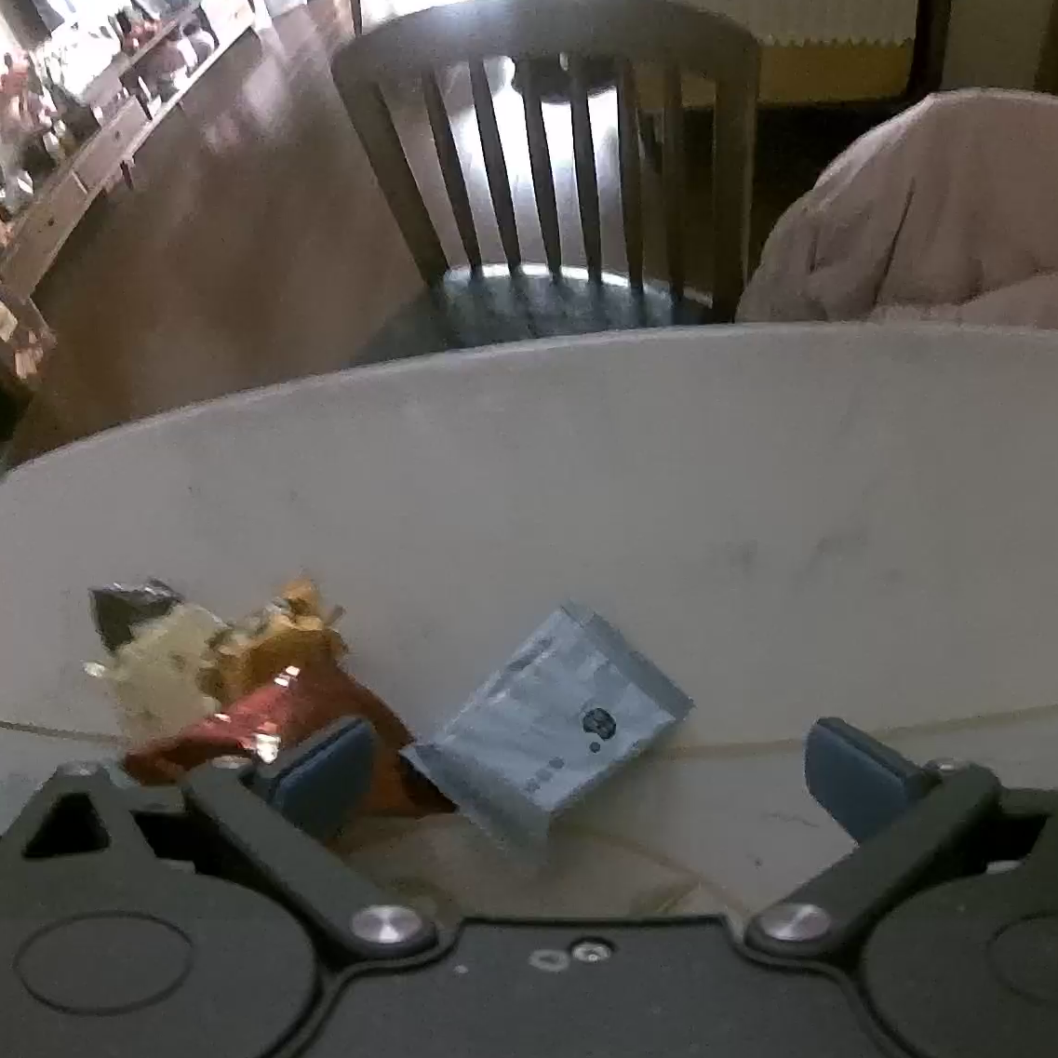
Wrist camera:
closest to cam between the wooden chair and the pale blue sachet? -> The pale blue sachet sits closer.
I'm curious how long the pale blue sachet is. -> About 7.8cm.
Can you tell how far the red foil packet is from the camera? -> It's about 18.8cm away.
